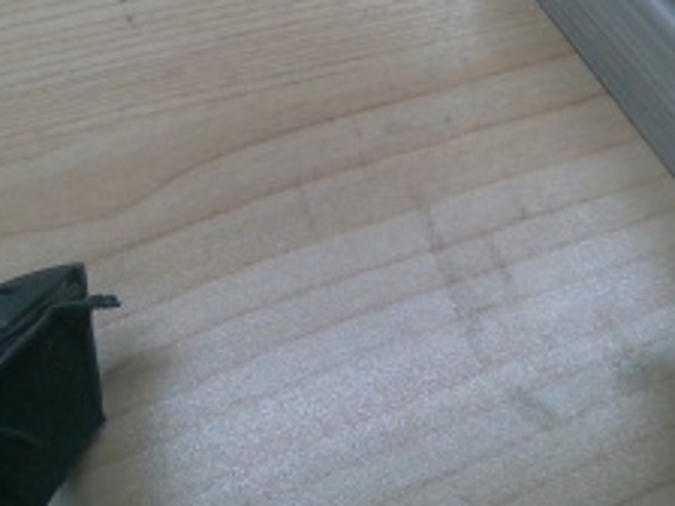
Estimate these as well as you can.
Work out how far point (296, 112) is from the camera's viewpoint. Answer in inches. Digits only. 4.8
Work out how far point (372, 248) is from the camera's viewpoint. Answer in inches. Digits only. 4.3
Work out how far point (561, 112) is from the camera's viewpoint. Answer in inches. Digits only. 4.8
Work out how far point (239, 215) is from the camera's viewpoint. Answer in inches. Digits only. 4.4
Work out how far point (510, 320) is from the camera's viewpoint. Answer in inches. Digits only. 4.1
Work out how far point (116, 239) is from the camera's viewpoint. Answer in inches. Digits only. 4.4
